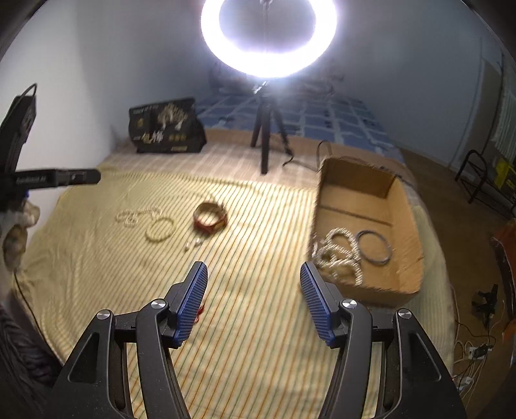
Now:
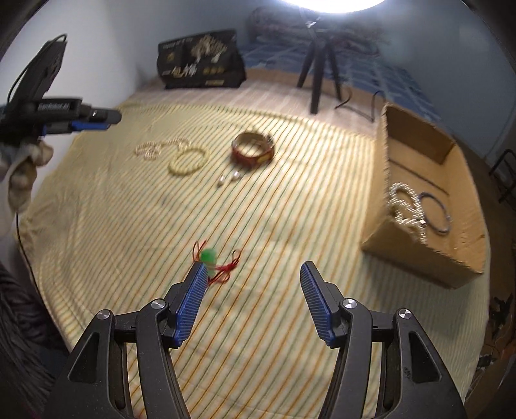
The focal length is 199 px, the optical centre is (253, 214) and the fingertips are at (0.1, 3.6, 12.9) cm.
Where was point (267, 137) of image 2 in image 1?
[221, 206]
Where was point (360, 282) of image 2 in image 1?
[300, 316]
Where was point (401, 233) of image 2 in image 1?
[330, 275]
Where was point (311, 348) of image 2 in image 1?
[265, 367]
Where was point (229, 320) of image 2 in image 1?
[201, 350]
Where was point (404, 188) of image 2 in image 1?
[341, 232]
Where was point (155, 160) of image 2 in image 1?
[134, 228]
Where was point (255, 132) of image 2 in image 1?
[212, 201]
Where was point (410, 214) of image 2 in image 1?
[344, 255]
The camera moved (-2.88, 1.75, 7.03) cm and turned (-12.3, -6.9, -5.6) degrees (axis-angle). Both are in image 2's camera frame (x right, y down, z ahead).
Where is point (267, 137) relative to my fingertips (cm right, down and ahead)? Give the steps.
Same point in image 1: (221, 206)
Lens distortion: too large to triangulate
Depth ≈ 25.5 cm
Right of the camera ≈ 1.9 cm
Down from the camera ≈ -10.4 cm
Offset = (right, down, depth) − fingertips = (1.9, -10.4, 25.5) − (0.1, 3.6, 12.9) = (1.8, -14.0, 12.6) cm
Is that point where the fingertips would close? no
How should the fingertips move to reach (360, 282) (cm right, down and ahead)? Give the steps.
Same point in image 1: (300, 316)
Lens distortion: too large to triangulate
Depth ≈ 16.9 cm
Right of the camera ≈ 10.6 cm
Down from the camera ≈ 6.8 cm
Offset = (right, down, depth) − fingertips = (10.6, 6.8, 16.9) − (0.1, 3.6, 12.9) = (10.5, 3.2, 4.0) cm
Is that point where the fingertips would close? no
